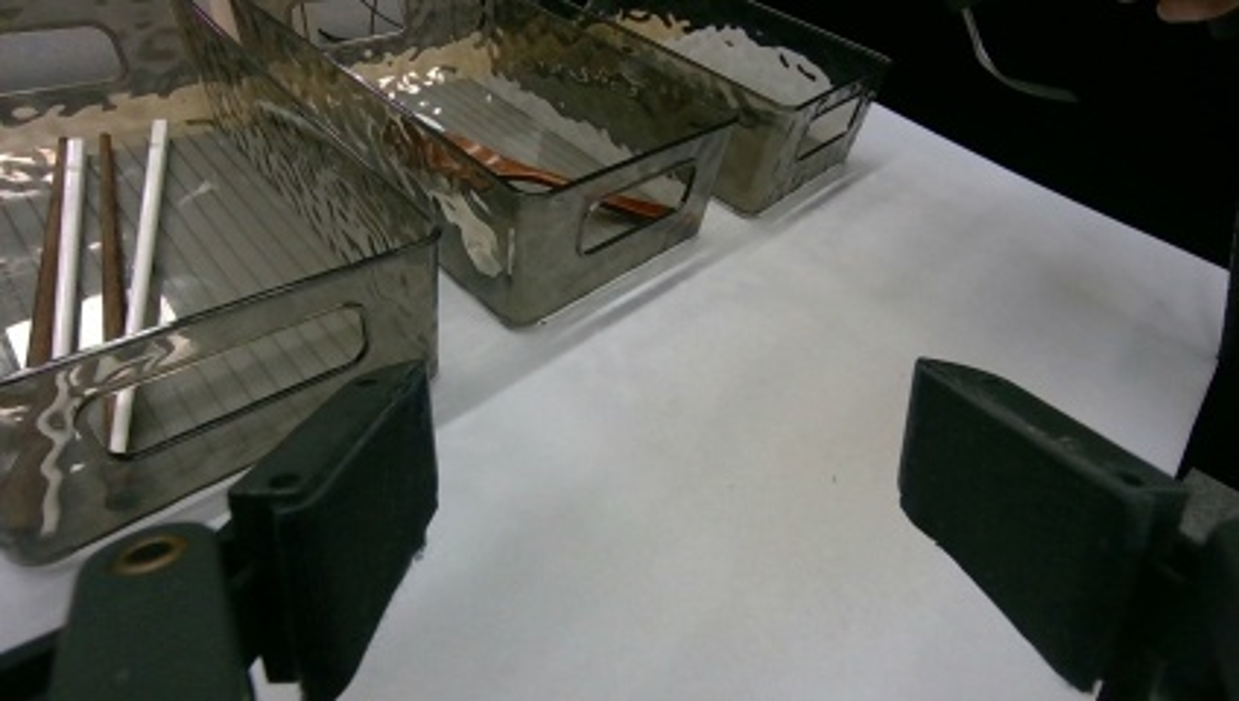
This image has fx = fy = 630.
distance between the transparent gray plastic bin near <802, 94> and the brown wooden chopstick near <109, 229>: 457 millimetres
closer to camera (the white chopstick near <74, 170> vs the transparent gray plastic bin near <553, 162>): the white chopstick
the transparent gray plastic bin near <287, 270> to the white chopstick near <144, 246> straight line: 63 millimetres
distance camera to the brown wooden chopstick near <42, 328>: 250 millimetres
